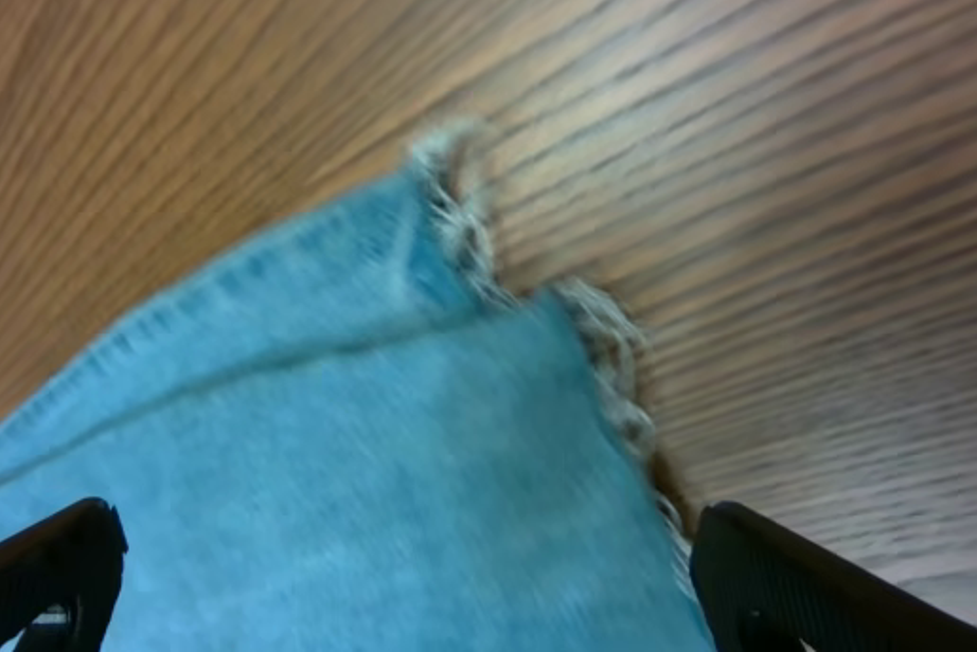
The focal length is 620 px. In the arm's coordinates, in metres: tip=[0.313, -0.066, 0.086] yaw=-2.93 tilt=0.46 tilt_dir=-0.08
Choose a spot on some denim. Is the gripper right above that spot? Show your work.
Denim: at (330, 421)
Going straight down, the gripper lands at: (551, 340)
Gap right in the picture ~ -0.078 m
Gap up in the picture ~ -0.046 m
Picture right, in the arm's axes = (cos(yaw), sin(yaw)) = (cos(-2.93), sin(-2.93)) = (-0.978, -0.210)
Picture up, in the arm's axes = (-sin(yaw), cos(yaw)) = (0.210, -0.978)
Move = gap right * picture right + gap up * picture up = -0.078 * (-0.978, -0.210) + (-0.046) * (0.210, -0.978) = (0.067, 0.061) m
Goal = tip + move = (0.313, -0.066) + (0.067, 0.061) = (0.380, -0.005) m
Distance to move = sqrt(0.067**2 + 0.061**2) = 0.091 m
Lined up (within 0.02 m)? 0.091 >= 0.02, so no
